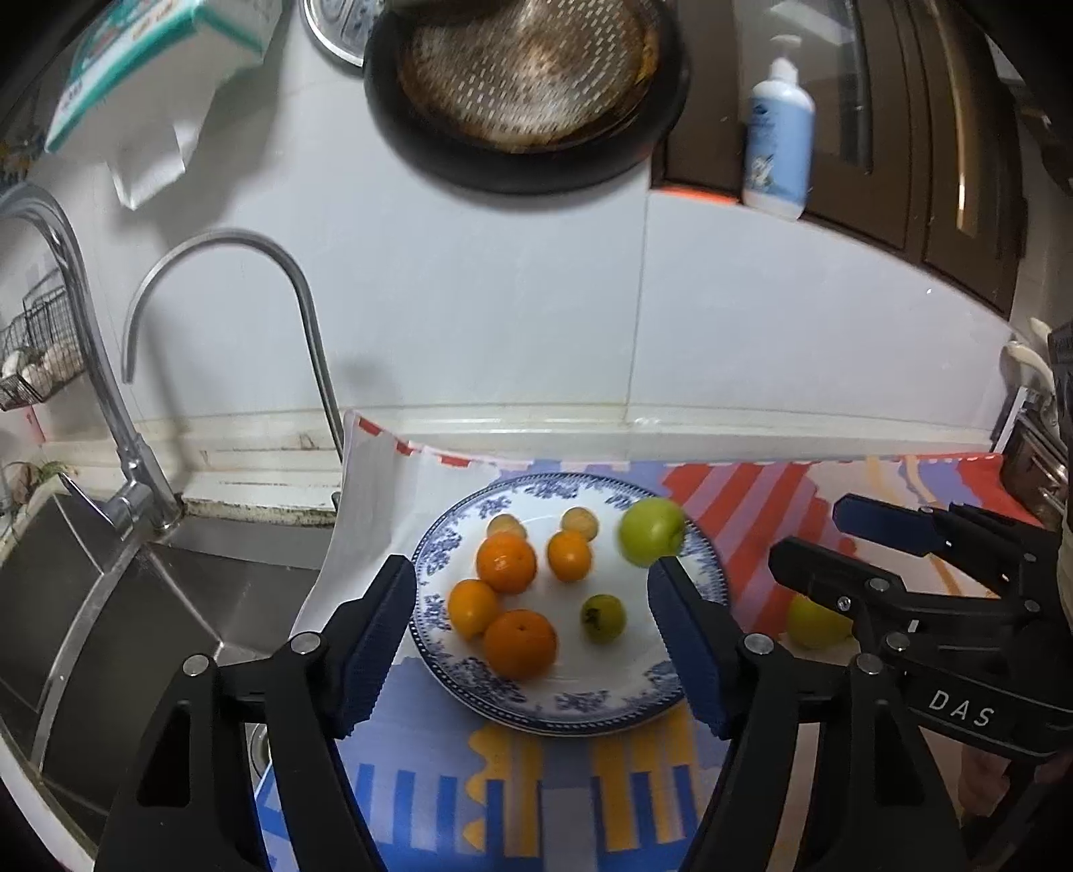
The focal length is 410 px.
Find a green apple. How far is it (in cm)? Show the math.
Pixel: (649, 540)
Opposite edges: (617, 545), (685, 515)
Apparent size = √((685 − 617)² + (545 − 515)²) = 74 px
Actual size ≈ 5.2 cm
Distance = focal length × actual size ÷ apparent size = 410 × 5.2 ÷ 74 = 28.8 cm
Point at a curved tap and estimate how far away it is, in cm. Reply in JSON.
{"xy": [312, 335], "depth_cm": 22.0}
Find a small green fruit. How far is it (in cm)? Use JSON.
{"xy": [602, 618], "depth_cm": 22.6}
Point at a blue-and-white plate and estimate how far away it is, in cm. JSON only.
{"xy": [604, 708], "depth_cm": 19.0}
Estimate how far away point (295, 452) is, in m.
0.370
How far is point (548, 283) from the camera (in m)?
0.298
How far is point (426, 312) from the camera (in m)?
0.310
